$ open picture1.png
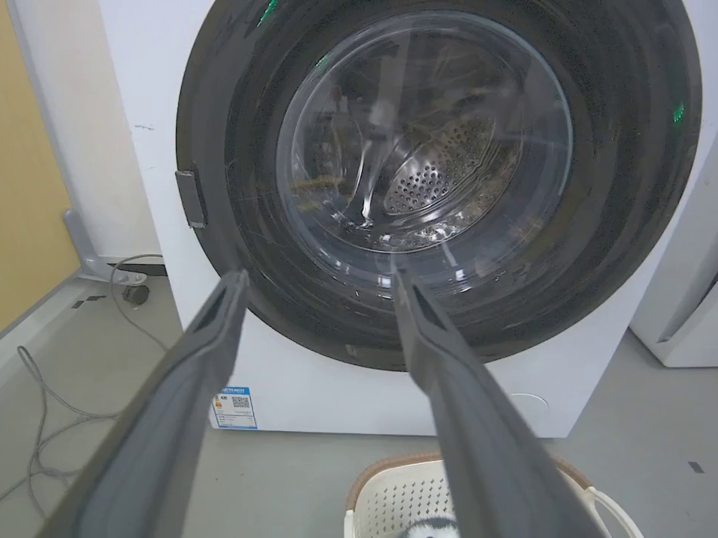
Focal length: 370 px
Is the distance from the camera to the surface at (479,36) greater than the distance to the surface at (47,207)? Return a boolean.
False

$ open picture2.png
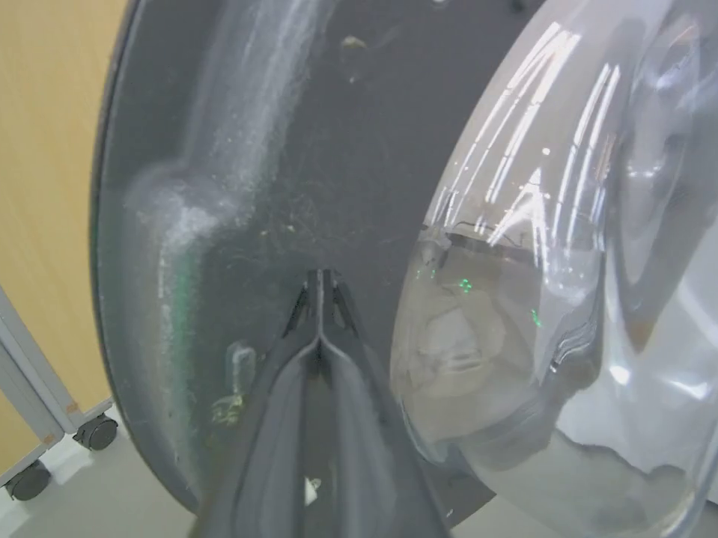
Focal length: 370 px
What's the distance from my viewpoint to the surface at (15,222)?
The distance from the camera to the surface at (15,222) is 49.9 centimeters.

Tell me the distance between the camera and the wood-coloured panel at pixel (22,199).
The distance between the camera and the wood-coloured panel at pixel (22,199) comes out to 49.8 centimeters.

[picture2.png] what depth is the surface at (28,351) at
Measured from the camera, the surface at (28,351) is 55.8 centimeters away.

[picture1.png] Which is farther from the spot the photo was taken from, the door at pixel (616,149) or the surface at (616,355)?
When the door at pixel (616,149) and the surface at (616,355) are compared by camera distance, the farther is the surface at (616,355).

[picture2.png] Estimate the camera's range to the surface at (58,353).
The surface at (58,353) sits 59.7 centimeters from the camera.

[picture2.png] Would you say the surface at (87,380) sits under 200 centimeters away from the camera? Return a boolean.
True

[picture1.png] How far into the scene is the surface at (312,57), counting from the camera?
The surface at (312,57) has a depth from the camera of 33.3 centimeters.

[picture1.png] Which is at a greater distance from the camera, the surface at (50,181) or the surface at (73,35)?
Of the two, the surface at (50,181) and the surface at (73,35), the farther is the surface at (50,181).

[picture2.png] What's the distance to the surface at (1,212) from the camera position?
The surface at (1,212) lies at roughly 48.0 centimeters from the camera.

